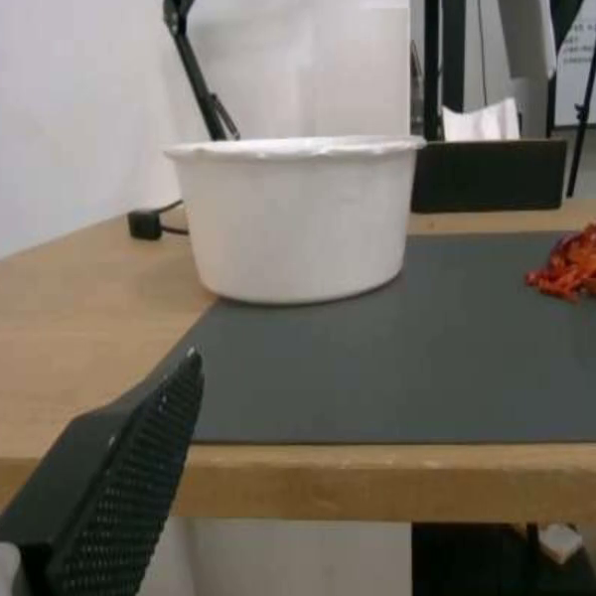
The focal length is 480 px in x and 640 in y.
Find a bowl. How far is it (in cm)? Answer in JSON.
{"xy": [301, 219], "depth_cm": 37.7}
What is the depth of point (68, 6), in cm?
81.7
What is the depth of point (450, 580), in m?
1.232
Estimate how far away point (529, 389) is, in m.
0.323
